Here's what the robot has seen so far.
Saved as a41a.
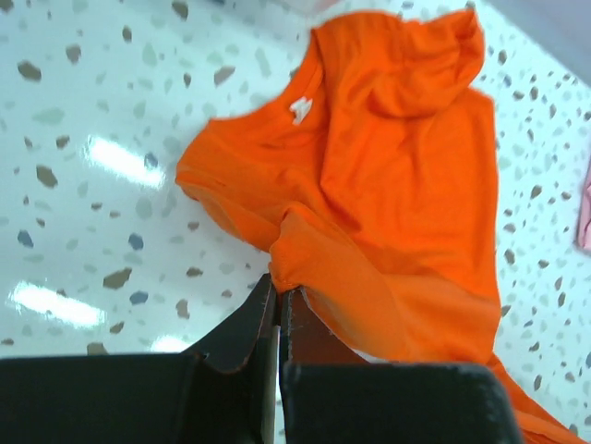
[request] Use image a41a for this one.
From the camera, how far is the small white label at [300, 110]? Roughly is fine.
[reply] 0.37 metres
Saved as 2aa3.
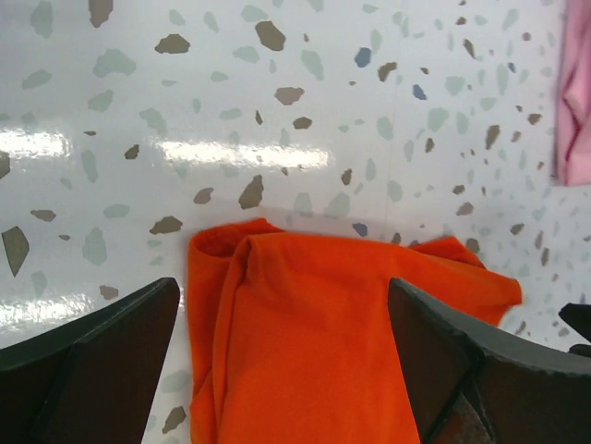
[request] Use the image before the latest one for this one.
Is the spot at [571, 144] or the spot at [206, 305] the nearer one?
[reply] the spot at [206, 305]
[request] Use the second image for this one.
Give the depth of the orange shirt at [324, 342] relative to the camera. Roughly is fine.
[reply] 0.26 metres
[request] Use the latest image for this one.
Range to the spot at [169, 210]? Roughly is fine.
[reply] 0.22 metres
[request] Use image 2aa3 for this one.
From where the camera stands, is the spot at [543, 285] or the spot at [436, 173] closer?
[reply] the spot at [436, 173]
